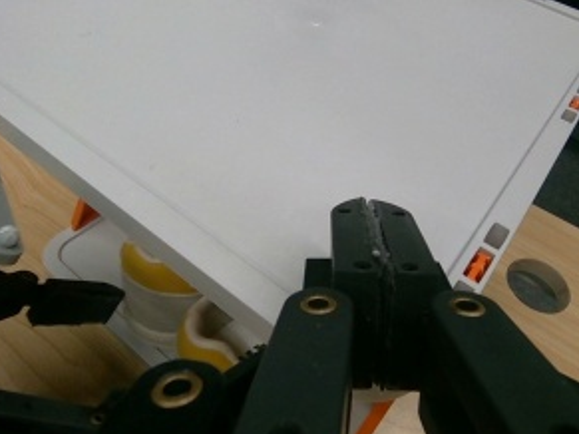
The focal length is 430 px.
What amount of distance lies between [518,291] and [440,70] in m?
0.220

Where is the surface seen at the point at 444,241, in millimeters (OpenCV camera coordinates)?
(45, 7, 122)

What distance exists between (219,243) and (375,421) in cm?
15.4

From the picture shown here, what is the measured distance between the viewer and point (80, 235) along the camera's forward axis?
0.314 metres

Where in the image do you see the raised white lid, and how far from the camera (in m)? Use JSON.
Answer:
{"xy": [239, 94], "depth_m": 0.163}

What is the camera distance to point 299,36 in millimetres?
195

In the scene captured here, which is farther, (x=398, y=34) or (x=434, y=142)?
(x=398, y=34)

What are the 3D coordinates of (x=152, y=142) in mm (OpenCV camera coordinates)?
(-43, -24, 143)

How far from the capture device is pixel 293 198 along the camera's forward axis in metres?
0.130

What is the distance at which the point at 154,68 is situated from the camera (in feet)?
0.558

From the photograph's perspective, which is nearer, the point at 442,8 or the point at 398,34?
the point at 398,34

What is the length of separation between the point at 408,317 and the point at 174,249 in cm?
6.3

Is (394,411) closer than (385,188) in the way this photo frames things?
No

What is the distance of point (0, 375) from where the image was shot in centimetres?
25.9

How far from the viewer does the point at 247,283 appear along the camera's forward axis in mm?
106

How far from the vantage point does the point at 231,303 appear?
0.349 ft

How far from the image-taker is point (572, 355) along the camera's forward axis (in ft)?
0.915

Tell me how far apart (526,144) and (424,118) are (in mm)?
39
